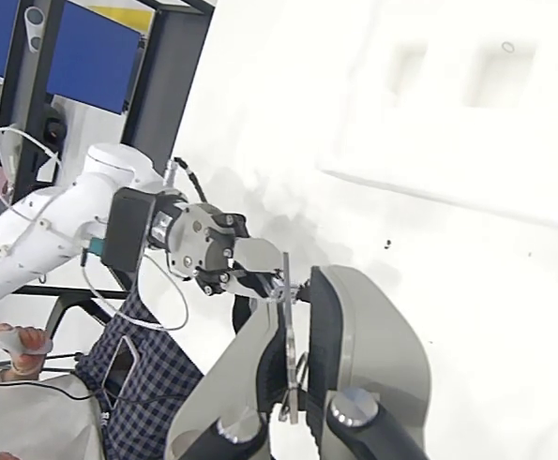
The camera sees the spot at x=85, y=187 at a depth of 52 centimeters.
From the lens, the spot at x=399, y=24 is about 44 centimeters away.
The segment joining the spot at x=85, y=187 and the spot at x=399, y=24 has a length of 37 centimeters.
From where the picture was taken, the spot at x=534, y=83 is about 34 centimeters away.
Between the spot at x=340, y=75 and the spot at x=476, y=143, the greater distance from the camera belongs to the spot at x=340, y=75.
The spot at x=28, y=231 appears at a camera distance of 52 centimeters.
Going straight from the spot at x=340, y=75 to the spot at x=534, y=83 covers 20 centimeters.
